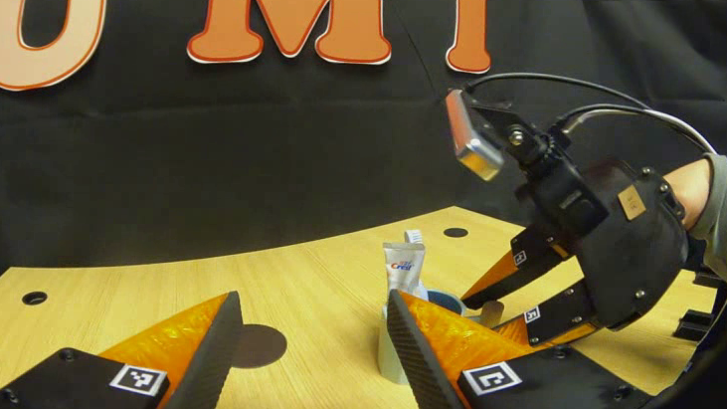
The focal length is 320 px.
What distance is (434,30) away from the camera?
591 millimetres

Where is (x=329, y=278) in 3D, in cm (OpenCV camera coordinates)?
(-5.5, 14.7, 54.2)

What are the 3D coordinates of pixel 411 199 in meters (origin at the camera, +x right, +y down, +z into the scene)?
(0.115, -0.012, 0.758)

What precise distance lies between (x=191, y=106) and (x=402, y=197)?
1.643 ft

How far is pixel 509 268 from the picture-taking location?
0.29 metres

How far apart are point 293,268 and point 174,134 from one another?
0.34 meters

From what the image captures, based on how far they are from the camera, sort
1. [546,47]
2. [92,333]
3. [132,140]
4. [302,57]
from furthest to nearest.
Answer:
[546,47]
[302,57]
[132,140]
[92,333]

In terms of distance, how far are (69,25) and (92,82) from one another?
0.12 metres

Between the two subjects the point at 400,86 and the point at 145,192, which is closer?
the point at 145,192

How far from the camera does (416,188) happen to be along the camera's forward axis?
2.462ft

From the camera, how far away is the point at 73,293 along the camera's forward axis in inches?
13.94

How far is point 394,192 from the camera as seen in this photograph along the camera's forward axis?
28.39 inches

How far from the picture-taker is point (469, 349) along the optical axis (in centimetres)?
10.3

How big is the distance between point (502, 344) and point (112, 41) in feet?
1.87

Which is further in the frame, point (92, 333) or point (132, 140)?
point (132, 140)

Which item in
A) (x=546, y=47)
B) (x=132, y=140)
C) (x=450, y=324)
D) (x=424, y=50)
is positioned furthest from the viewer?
(x=546, y=47)

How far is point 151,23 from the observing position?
1.061ft

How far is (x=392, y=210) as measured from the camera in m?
0.74

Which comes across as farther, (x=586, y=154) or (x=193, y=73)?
(x=586, y=154)

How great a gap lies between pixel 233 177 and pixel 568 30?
102.7 cm

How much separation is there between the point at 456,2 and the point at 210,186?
0.71 m

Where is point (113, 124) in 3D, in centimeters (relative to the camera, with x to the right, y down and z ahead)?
(-38.2, -12.8, 36.5)

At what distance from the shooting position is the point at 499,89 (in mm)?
779
